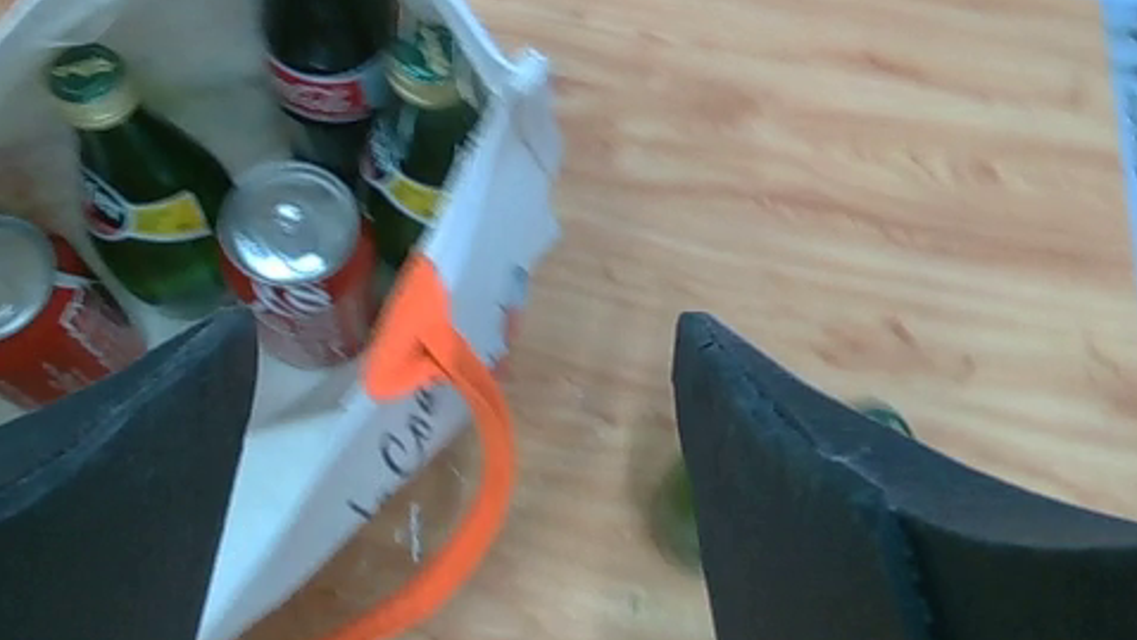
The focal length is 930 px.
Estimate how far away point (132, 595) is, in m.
0.101
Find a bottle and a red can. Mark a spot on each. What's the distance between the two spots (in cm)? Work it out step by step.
Bottle: pixel (153, 184), depth ≈ 35.8 cm
Red can: pixel (15, 308), depth ≈ 34.9 cm
Offset in the image plane ≈ 6.9 cm
Depth offset = 35.8 − 34.9 = 0.9 cm
Total distance = √(offset in the image plane² + depth offset²) = √(6.9² + 0.9²) = 7.0 cm
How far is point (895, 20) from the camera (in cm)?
58.4
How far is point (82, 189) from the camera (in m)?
0.365
